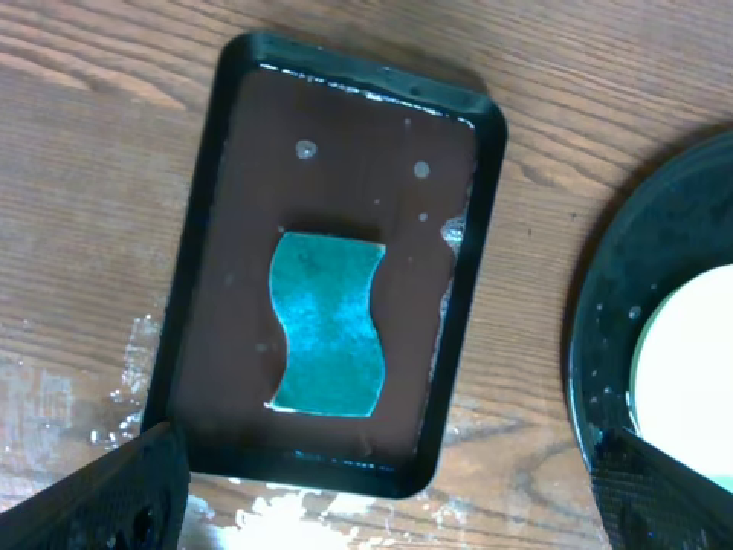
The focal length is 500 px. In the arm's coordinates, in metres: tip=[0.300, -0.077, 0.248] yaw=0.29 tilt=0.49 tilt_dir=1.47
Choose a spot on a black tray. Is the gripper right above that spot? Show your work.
Black tray: at (284, 466)
Spot straight below the gripper: (316, 320)
Gap right in the picture ≈ -0.020 m
Gap up in the picture ≈ -0.099 m
Picture right, in the arm's axes = (cos(yaw), sin(yaw)) = (cos(0.29), sin(0.29)) = (0.958, 0.286)
Picture up, in the arm's axes = (-sin(yaw), cos(yaw)) = (-0.286, 0.958)
Move = gap right * picture right + gap up * picture up = -0.020 * (0.958, 0.286) + (-0.099) * (-0.286, 0.958) = (0.009, -0.101) m
Target = tip + move = (0.300, -0.077) + (0.009, -0.101) = (0.309, -0.178) m
Distance to move = sqrt(0.009^2 + (-0.101)^2) = 0.101 m
Lined up (within 0.02 m)? 0.101 >= 0.02, so no
